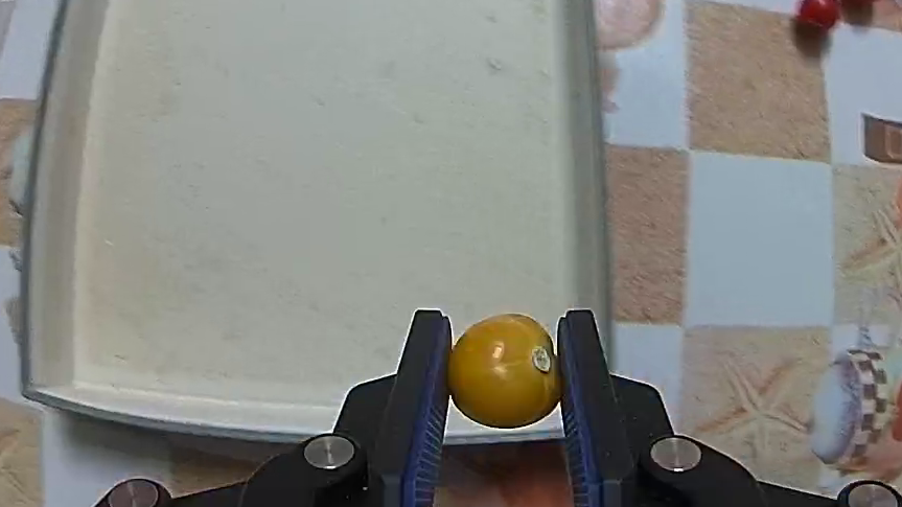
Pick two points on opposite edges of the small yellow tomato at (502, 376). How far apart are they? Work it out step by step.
Actual size ≈ 2.1 cm
Edge pixels: (492, 316), (512, 428)
Size in pixels = sqrt((512 - 492)^2 + (428 - 316)^2) = 114 px
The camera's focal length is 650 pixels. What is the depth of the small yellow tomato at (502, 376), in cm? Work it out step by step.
Depth = focal length * actual size / size in pixels = 650 * 2.1 / 114 = 12.0 cm
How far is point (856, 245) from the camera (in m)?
0.24
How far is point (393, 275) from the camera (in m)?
0.23
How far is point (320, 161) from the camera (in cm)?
23.6
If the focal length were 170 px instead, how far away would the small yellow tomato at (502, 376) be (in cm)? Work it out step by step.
Depth = focal length * actual size / size in pixels = 170 * 2.1 / 114 = 3.1 cm
